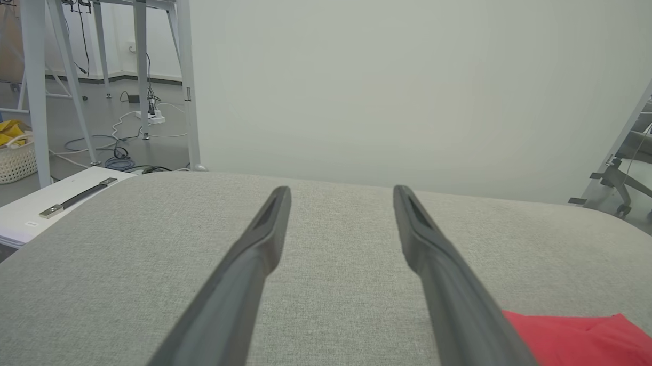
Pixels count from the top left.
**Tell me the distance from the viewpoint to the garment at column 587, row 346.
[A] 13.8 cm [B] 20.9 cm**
[B]

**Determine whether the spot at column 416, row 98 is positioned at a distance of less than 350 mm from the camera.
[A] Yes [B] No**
[B]

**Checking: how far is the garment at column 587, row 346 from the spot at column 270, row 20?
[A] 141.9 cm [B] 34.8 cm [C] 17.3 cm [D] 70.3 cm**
[D]

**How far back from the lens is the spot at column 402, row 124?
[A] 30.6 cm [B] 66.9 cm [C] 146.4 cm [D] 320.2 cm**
[B]

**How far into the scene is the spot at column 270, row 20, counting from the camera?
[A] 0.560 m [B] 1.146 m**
[A]

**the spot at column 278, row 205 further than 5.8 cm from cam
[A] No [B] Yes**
[B]

